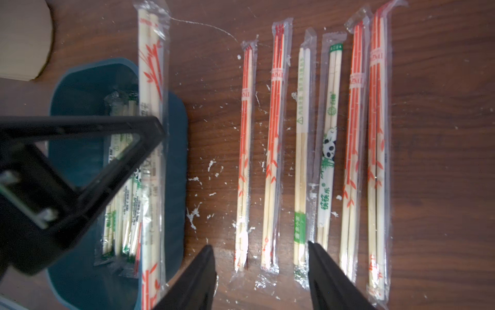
To be level with the box near [176, 150], the gripper must still advance 12.5 centimetres.
Measured against the claw, the box near [176, 150] lies left.
